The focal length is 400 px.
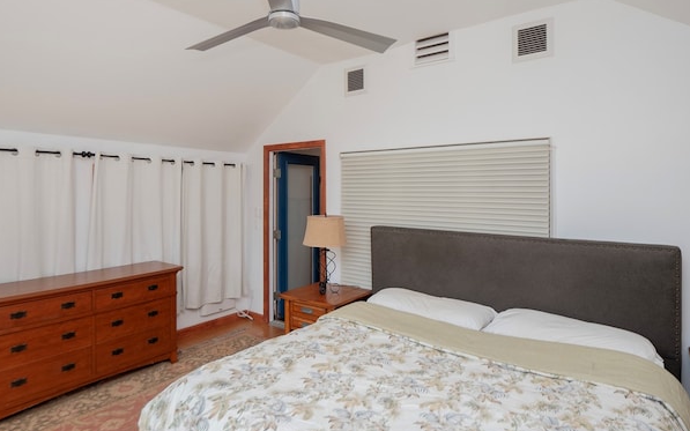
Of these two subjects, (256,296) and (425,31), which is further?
(256,296)

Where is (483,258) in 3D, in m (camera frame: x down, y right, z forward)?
(0.30, 0.98, 2.81)

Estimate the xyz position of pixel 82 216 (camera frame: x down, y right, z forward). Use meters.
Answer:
(0.01, -2.24, 3.34)

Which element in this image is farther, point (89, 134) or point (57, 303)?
point (89, 134)

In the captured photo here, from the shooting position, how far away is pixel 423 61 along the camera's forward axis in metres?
3.23

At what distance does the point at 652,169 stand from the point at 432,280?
5.02ft

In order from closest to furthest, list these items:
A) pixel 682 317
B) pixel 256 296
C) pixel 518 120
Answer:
pixel 682 317
pixel 518 120
pixel 256 296

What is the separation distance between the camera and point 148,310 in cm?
325

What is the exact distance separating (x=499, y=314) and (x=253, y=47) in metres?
2.78

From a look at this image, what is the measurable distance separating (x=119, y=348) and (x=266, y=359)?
182cm

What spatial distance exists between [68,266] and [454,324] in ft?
9.97

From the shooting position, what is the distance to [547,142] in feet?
8.90

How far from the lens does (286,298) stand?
333 cm

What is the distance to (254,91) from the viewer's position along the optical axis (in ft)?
12.4

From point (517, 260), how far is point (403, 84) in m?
1.69

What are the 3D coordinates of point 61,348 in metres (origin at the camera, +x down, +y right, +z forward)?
(0.92, -1.97, 2.71)

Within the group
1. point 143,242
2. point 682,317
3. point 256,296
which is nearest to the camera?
point 682,317

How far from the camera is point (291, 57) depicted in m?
3.58

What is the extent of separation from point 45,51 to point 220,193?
2085 mm

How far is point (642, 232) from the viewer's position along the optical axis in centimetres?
243

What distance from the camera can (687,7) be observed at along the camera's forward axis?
83.7 inches

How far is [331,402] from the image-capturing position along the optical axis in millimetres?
1564

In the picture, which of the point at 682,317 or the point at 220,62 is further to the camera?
the point at 220,62
